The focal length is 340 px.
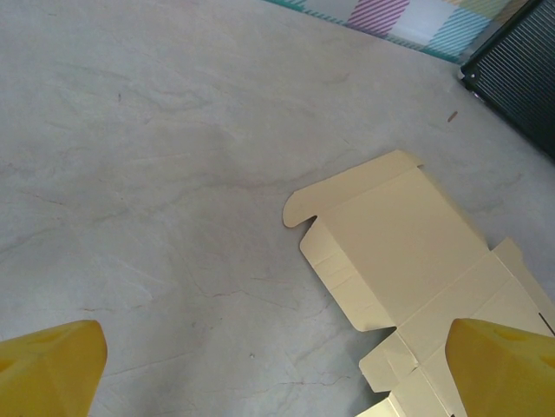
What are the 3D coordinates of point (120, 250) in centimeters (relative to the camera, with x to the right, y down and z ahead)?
(-13.9, 3.8, 31.2)

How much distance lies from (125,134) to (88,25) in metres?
0.162

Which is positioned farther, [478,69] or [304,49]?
[478,69]

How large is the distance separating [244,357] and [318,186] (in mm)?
214

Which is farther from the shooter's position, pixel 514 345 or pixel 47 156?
pixel 47 156

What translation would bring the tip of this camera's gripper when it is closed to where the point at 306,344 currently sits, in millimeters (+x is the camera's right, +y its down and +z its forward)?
(33, 97, 240)

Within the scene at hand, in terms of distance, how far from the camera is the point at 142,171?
35.2cm

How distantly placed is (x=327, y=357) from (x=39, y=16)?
0.493m

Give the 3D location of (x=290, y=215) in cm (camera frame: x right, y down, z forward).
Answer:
(2.0, 0.6, 38.9)

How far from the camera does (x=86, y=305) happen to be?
11.18 inches

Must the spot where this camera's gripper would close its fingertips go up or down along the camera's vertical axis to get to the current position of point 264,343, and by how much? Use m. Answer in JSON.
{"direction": "down", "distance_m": 0.091}

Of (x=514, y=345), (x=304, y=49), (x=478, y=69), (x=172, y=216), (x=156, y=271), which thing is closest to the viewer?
(x=514, y=345)

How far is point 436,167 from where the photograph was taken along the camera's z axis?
1.680ft

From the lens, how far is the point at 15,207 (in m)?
0.297

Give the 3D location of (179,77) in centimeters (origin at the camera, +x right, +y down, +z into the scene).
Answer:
(-11.5, -16.3, 42.0)

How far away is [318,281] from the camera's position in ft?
1.204

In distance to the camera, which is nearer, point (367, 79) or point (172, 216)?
point (172, 216)

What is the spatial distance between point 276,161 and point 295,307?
174 mm

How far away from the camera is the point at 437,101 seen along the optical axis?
0.591 m

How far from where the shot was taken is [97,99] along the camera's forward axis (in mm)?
369

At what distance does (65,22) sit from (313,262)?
1.321 feet

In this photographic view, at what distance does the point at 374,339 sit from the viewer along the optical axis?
0.360 meters

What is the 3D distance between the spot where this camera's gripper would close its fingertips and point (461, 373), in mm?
50

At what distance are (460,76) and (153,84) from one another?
1.809 ft

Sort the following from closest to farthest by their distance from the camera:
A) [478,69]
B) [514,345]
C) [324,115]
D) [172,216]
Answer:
[514,345] < [172,216] < [324,115] < [478,69]

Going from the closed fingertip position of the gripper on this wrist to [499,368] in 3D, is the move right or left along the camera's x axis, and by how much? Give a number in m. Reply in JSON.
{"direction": "right", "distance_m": 0.049}

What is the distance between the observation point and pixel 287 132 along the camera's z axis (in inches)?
17.37
